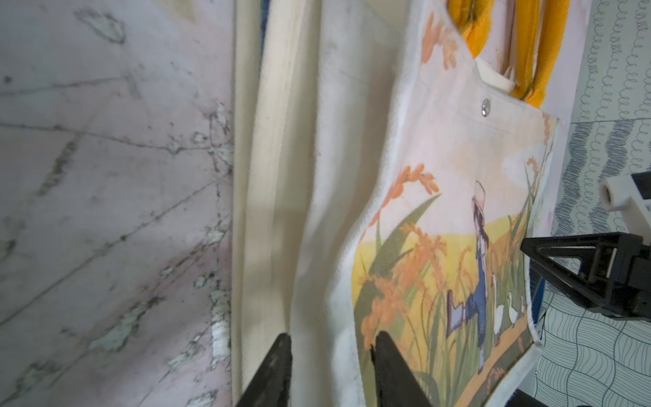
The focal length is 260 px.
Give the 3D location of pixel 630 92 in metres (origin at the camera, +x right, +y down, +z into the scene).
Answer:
(0.581, -0.197, 0.469)

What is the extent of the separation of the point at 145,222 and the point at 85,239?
1.5cm

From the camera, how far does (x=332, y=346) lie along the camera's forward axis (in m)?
0.108

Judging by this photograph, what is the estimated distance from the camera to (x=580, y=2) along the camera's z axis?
0.396 metres

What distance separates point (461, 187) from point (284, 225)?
131 mm

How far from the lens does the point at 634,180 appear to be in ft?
0.841

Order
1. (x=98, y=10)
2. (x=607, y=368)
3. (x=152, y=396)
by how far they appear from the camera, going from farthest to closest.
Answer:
1. (x=607, y=368)
2. (x=152, y=396)
3. (x=98, y=10)

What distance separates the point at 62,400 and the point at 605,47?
2.739 feet

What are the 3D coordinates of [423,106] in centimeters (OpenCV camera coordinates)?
(4.8, -4.5, 12.5)

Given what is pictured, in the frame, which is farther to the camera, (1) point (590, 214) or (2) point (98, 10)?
(1) point (590, 214)

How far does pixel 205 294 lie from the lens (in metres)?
0.102

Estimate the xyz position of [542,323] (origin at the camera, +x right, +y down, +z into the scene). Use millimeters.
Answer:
(506, 261, 584)

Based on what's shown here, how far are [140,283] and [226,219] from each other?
0.033 metres

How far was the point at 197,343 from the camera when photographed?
0.339ft

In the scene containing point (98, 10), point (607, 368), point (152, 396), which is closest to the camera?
point (98, 10)

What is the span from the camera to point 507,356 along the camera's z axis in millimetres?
294

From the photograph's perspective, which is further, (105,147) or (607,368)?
(607,368)

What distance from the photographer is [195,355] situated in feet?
0.340

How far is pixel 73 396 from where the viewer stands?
0.083 metres

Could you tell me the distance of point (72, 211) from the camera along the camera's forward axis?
0.077 meters

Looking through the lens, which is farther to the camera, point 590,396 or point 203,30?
point 590,396

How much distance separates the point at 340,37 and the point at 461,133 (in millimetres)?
106

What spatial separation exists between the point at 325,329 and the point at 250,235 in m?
0.049
